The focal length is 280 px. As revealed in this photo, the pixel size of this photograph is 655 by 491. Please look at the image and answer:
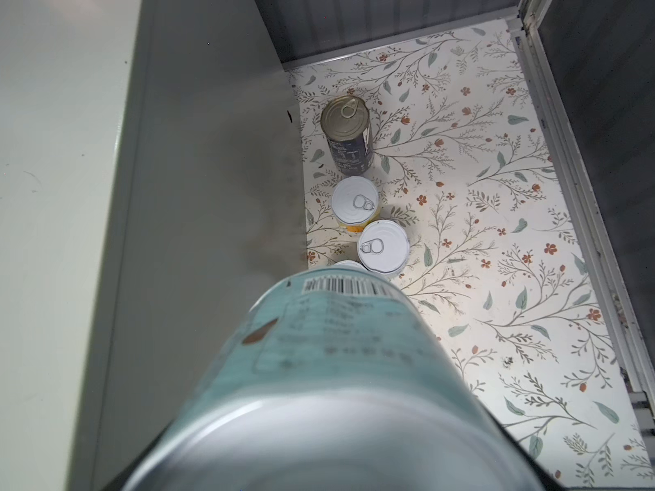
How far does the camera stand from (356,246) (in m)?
0.47

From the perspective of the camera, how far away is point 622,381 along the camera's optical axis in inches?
13.67

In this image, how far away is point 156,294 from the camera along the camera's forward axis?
157mm

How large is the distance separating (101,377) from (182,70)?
191 millimetres

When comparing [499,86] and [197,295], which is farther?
[499,86]

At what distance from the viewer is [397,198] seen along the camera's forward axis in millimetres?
471

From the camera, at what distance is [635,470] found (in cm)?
32.5

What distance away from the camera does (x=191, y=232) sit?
0.19 m

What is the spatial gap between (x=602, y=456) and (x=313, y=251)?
0.46 m

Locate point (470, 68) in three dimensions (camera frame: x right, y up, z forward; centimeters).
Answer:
(26.8, 30.9, 49.7)

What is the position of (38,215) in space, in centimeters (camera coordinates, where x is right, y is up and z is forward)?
(-14.9, 1.5, 14.7)

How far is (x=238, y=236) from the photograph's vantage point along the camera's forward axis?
0.844ft

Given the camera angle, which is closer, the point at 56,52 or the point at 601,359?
the point at 56,52

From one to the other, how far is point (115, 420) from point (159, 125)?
0.497 ft

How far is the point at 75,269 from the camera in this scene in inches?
5.22

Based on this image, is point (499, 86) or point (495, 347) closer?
point (495, 347)

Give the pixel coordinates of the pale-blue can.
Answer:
(327, 361)

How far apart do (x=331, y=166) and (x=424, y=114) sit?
193mm
